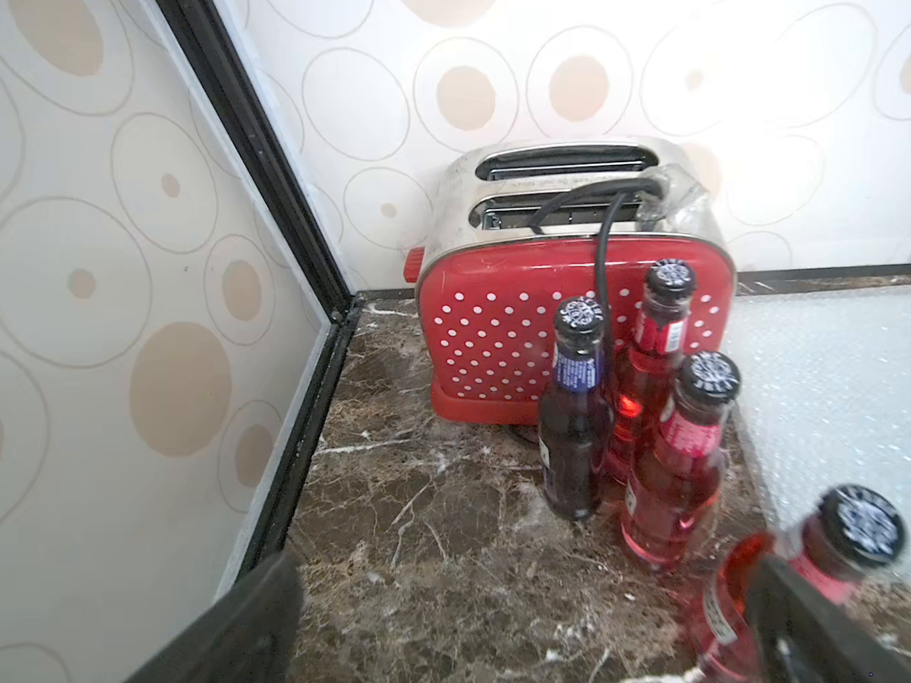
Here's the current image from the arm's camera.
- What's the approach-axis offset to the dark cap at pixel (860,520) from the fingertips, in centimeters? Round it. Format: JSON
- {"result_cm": 5}
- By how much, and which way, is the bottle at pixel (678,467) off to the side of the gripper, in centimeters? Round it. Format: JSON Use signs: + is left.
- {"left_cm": -8}
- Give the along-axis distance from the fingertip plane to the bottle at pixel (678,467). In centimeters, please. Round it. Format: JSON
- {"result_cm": 12}
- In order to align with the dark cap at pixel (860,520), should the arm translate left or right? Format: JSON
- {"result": "right"}
